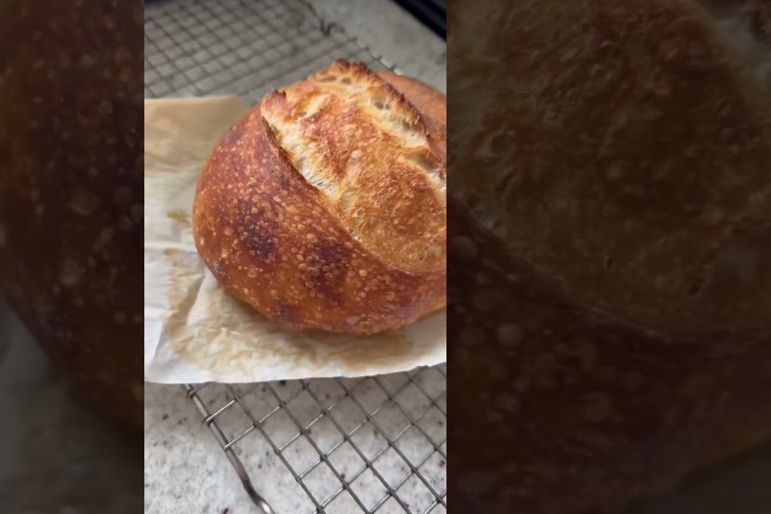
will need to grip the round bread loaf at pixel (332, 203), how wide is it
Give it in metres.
0.190
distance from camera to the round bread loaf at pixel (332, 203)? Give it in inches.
20.9
